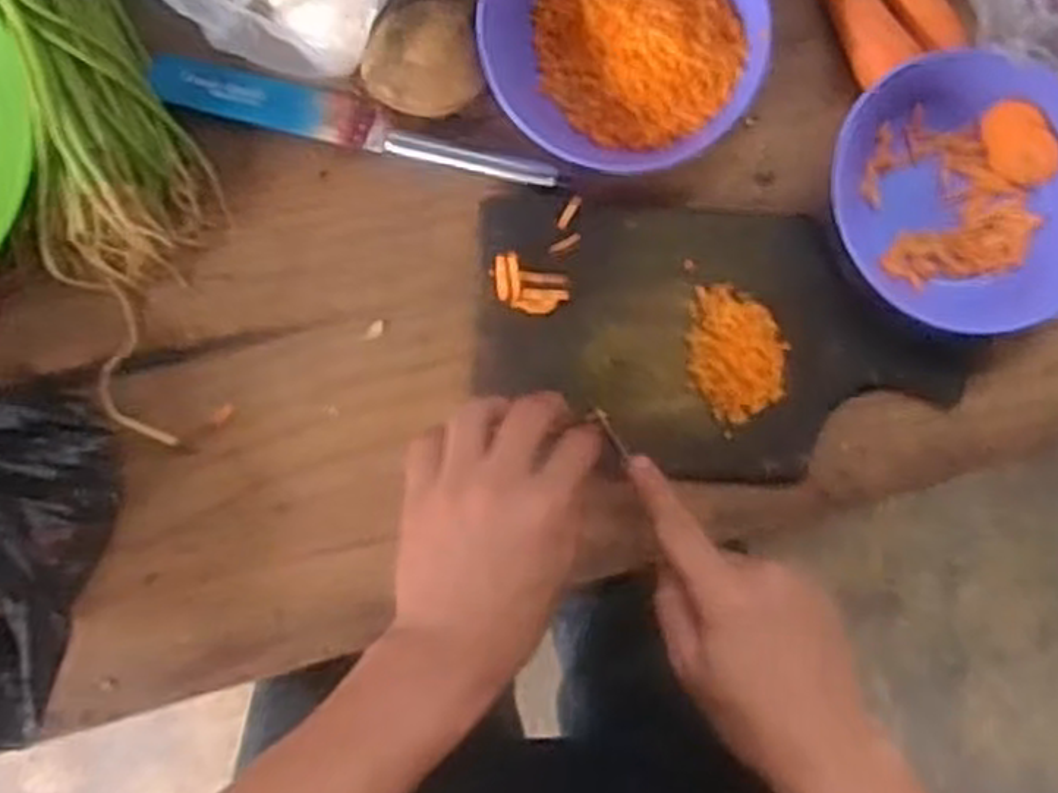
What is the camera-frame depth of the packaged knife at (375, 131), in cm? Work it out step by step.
Edges: (150, 76), (563, 174)
Physical size parallel to the image plane: about 22.6 cm
Apparent size = sqrt((563 - 150)^2 + (174 - 76)^2) = 424 px
Focal length: about 1100 px
Depth = focal length * physical size / apparent size = 1100 * 22.6 / 424 = 58.6 cm
